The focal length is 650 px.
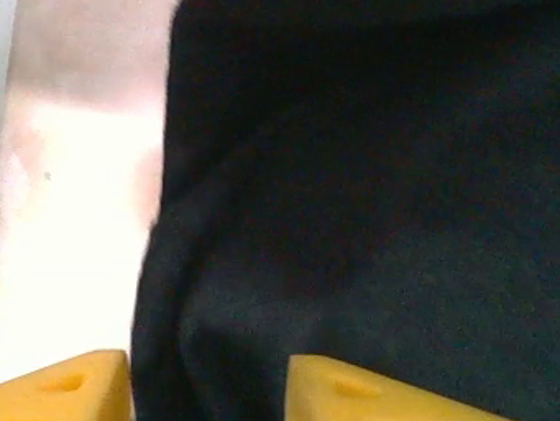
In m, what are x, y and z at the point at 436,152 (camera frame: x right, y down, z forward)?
(0.026, -0.010, 0.113)

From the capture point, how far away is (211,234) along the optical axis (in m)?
0.121

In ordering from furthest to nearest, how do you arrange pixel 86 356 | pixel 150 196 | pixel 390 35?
pixel 150 196
pixel 390 35
pixel 86 356

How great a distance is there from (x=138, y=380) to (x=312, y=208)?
0.156 feet

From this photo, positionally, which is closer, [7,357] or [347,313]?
[347,313]

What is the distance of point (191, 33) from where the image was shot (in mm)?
112

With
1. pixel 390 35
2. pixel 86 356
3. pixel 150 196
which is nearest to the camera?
pixel 86 356

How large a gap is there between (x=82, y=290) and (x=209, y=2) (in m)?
0.070

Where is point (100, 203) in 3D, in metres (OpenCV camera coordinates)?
(-0.038, -0.002, 0.135)

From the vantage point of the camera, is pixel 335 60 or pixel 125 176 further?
pixel 125 176

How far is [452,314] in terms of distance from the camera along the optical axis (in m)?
0.118

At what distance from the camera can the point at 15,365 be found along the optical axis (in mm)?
151

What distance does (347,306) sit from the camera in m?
0.119

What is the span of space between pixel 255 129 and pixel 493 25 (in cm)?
4.3

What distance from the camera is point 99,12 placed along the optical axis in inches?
4.92

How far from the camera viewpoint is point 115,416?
0.084 m

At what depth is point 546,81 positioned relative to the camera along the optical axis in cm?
10.7

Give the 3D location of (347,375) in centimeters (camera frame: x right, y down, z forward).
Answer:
(0.8, 2.1, 8.6)

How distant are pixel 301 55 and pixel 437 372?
0.060 meters

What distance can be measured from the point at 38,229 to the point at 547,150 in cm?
10.3

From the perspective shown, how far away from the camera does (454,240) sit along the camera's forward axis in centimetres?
11.5

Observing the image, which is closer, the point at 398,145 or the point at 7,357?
the point at 398,145
